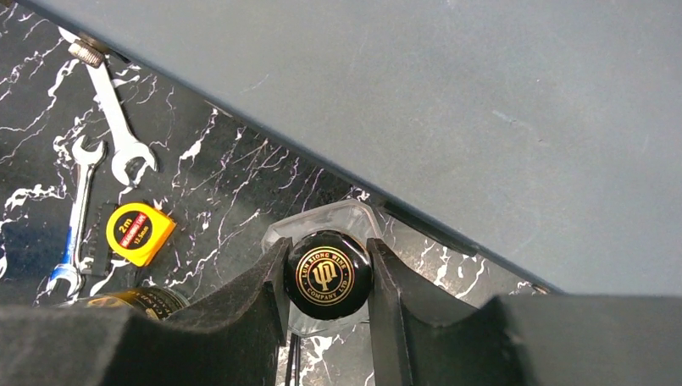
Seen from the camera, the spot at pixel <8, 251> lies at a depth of 14.9 in.
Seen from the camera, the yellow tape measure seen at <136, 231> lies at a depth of 14.4 in.
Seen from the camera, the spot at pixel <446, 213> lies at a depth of 3.8 in.
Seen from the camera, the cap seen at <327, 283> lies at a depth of 3.7 in.
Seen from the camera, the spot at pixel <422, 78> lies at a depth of 3.9 in.
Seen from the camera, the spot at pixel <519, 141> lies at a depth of 3.9 in.
